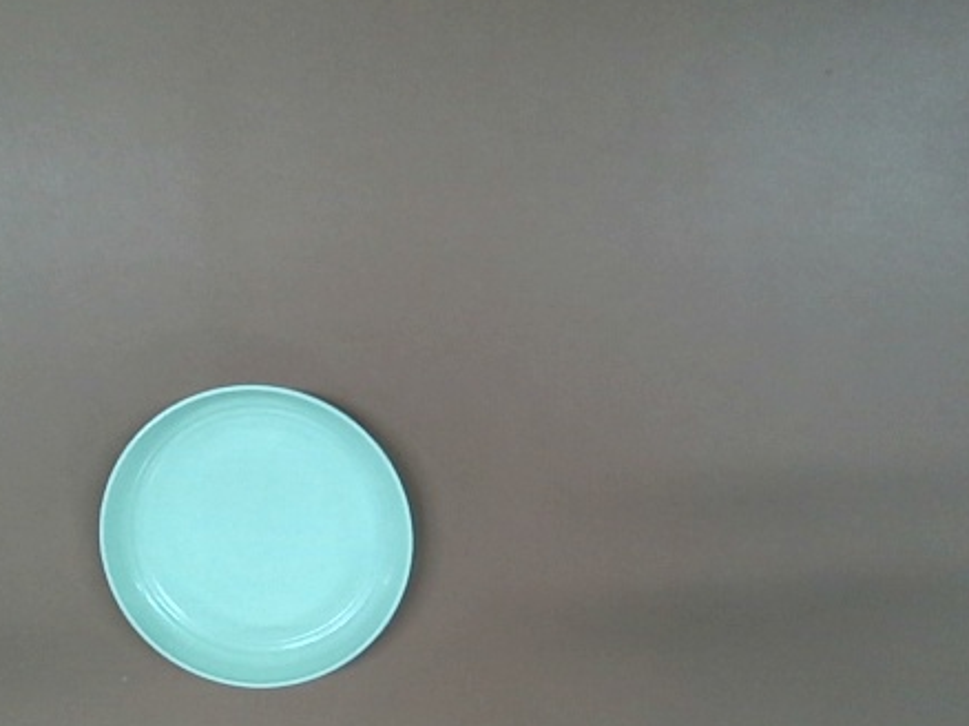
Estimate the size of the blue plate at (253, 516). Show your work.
True size ≈ 19.8 cm
Opposite edges: (100, 536), (412, 536)
Size in pixels = 412 − 100 = 312 px
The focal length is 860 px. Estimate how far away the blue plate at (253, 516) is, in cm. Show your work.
Depth = focal length × true size ÷ size in pixels = 860 × 19.8 ÷ 312 = 54.6 cm
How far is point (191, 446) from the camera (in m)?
0.55
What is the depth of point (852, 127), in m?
0.51
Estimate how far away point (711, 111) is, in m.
0.51
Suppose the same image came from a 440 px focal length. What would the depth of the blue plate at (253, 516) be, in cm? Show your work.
Depth = focal length × true size ÷ size in pixels = 440 × 19.8 ÷ 312 = 27.9 cm
